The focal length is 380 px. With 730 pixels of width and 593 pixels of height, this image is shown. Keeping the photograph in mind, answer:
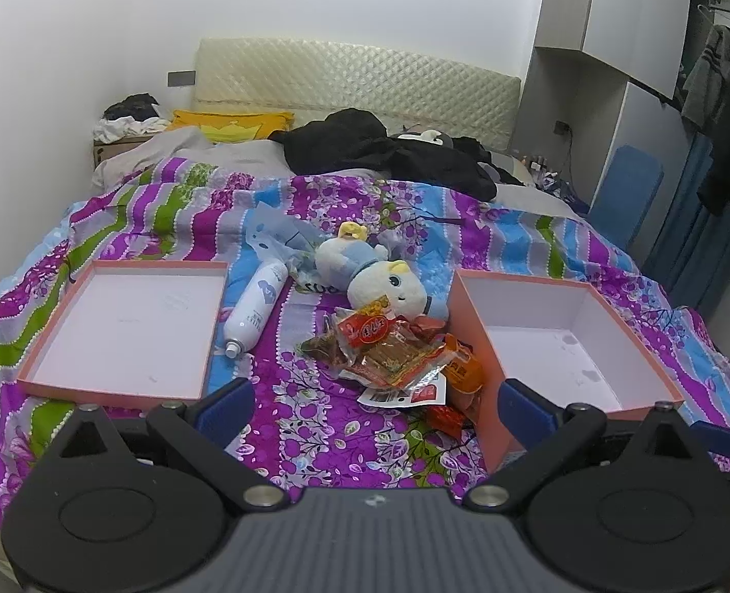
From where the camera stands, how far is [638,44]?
4.227ft

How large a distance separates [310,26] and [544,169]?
164.8 centimetres

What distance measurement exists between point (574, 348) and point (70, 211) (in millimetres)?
1384

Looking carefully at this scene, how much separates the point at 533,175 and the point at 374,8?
1.350 metres

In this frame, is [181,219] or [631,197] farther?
[631,197]

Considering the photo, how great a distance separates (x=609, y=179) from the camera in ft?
5.656

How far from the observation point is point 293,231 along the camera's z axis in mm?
756

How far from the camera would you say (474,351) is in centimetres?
53.4

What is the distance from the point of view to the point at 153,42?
1.597 meters

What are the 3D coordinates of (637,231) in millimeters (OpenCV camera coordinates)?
(1376, -331, 1562)

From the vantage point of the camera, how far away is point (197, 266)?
0.710 meters

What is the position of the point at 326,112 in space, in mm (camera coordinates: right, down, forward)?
(-213, -993, 1900)

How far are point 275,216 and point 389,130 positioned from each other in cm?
147.6

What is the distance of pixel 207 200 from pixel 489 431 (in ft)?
2.665

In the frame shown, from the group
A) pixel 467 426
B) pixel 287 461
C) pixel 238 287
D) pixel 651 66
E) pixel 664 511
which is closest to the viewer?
pixel 664 511

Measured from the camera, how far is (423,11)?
1667 mm

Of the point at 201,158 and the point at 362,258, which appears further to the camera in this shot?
the point at 201,158

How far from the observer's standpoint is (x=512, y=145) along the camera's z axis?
2.079m

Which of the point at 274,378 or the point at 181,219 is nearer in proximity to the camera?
the point at 274,378

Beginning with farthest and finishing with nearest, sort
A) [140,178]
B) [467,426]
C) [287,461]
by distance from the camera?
[140,178] > [467,426] > [287,461]

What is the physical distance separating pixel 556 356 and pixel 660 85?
1.977 m

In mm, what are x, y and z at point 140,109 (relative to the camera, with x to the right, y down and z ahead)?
(-1234, -1012, 1639)

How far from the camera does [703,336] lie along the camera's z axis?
0.724m
